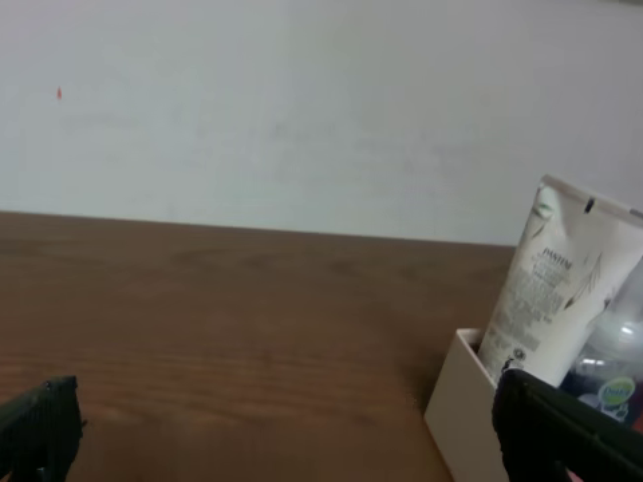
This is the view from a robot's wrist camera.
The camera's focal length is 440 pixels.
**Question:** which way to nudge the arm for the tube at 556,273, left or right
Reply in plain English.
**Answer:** Right, I think.

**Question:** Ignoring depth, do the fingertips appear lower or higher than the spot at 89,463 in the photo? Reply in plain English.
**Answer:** In the photo, the fingertips appear higher than the spot at 89,463.

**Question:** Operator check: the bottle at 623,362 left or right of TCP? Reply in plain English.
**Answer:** Looks like right.

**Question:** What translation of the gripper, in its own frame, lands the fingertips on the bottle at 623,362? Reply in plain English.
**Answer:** You'd move 0.223 meters to the right, 0.120 meters down and 0.145 meters forward.

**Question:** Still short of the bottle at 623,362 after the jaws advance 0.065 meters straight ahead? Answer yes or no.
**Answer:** yes

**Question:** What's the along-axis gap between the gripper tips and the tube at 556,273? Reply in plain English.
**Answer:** 0.146 meters or so.

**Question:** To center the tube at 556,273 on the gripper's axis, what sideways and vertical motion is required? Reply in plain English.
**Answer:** The sideways and vertical offset from the gripper's axis to the tube at 556,273 is 0.161 meters to the right and 0.054 meters down.

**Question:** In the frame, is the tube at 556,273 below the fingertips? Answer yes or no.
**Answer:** No.

